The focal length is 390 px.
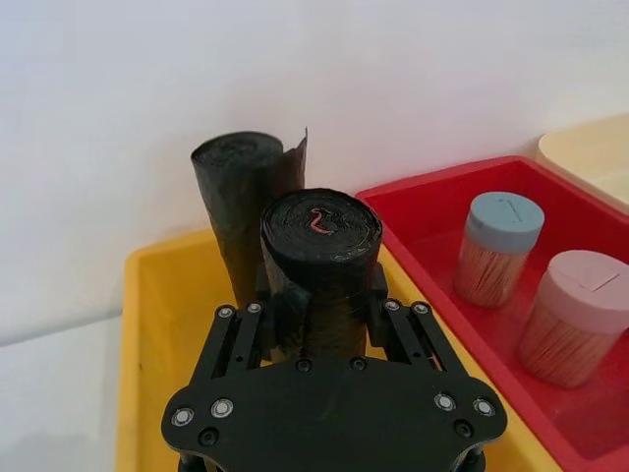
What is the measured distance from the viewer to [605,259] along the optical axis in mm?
228

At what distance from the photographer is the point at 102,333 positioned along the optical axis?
315 millimetres

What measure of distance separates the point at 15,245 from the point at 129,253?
7.4 cm

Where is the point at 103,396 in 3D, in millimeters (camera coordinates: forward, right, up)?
(272, -151, -118)

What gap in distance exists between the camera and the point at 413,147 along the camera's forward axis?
13.24 inches

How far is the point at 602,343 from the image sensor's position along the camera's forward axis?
219 mm

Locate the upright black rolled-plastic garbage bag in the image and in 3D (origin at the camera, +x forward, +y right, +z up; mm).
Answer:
(320, 240), at (140, 2, -4)

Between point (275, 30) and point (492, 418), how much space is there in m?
0.24

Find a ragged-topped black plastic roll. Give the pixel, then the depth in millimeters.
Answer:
[240,197], 187 millimeters

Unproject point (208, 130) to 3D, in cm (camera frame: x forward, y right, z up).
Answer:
(27.1, -7.5, 7.0)

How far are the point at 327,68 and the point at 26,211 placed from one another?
230 mm

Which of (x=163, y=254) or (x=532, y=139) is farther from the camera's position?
(x=532, y=139)

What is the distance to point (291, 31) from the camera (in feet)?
0.83

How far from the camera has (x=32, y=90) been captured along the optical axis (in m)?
0.22

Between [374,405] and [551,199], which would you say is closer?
[374,405]

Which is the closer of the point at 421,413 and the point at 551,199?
the point at 421,413

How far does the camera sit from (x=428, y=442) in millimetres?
91

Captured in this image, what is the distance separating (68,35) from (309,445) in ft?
0.80

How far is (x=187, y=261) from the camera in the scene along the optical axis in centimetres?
29.7

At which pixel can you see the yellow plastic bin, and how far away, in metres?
(167, 324), 0.306 metres
